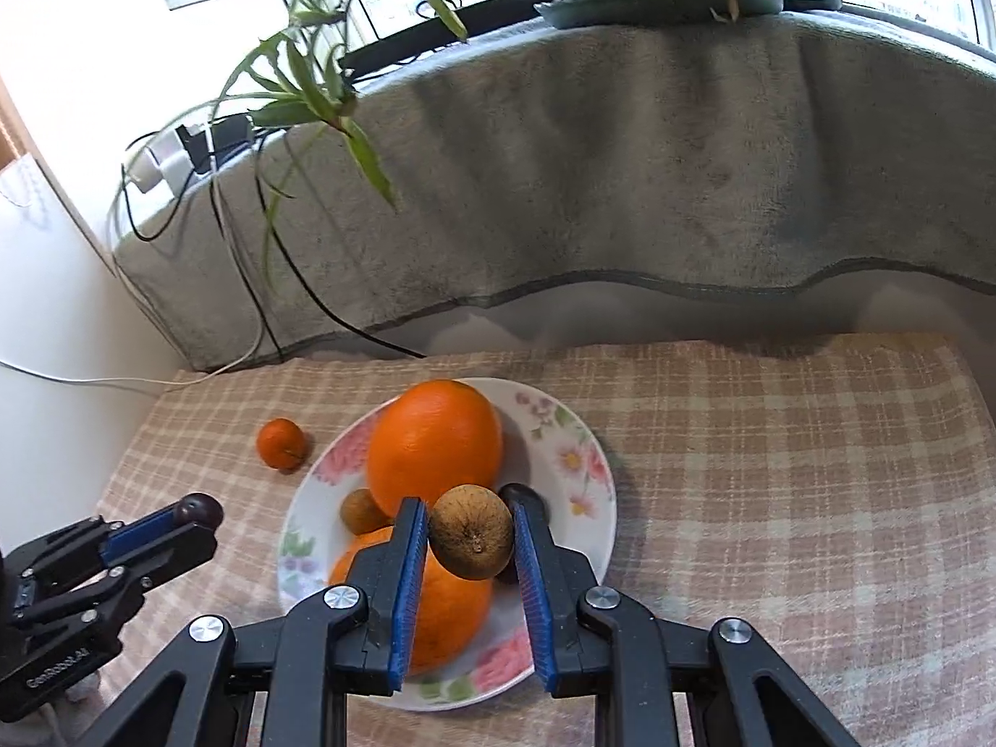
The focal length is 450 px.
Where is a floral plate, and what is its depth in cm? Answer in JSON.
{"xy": [577, 443], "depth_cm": 20.8}
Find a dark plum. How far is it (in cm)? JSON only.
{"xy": [203, 508], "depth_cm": 17.5}
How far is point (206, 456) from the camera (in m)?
0.371
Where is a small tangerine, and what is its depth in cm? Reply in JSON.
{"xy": [279, 443], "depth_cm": 29.9}
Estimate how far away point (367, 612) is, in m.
0.077
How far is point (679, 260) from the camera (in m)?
0.209
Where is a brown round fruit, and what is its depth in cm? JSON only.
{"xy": [471, 531], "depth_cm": 12.2}
